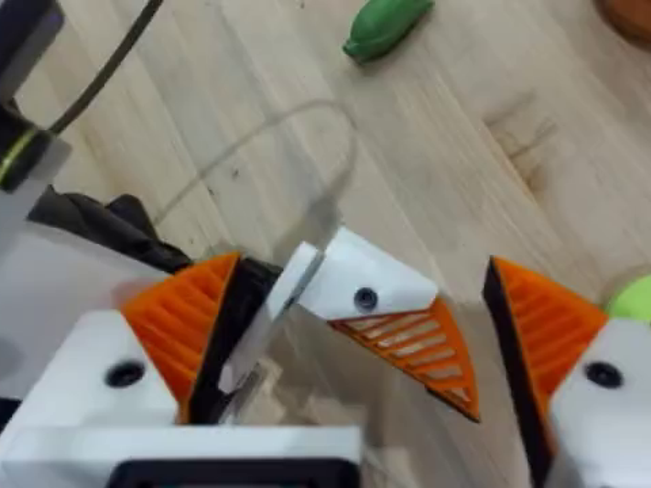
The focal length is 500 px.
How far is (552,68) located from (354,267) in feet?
0.93

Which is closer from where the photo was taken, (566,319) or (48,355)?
(566,319)

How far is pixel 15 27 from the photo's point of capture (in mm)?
126

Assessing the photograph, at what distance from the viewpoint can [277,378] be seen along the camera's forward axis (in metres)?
0.41

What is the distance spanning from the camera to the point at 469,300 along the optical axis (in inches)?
14.98

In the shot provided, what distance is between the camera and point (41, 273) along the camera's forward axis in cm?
16.4

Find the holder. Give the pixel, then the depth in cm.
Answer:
(369,288), 21.9 cm

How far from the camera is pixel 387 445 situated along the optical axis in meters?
0.38

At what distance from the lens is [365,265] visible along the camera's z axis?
22.0cm

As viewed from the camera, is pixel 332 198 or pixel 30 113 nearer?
pixel 332 198

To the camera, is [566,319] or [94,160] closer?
[566,319]

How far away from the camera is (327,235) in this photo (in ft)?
1.36

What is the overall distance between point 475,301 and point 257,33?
1.002 ft

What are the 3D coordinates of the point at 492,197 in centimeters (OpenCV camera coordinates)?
(13.3, -3.7, 38.6)

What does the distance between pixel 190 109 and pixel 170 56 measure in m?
0.06

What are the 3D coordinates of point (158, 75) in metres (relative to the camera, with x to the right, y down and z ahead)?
(-0.156, -0.158, 0.471)

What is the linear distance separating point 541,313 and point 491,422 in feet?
0.88

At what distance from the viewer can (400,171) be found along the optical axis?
0.41 metres
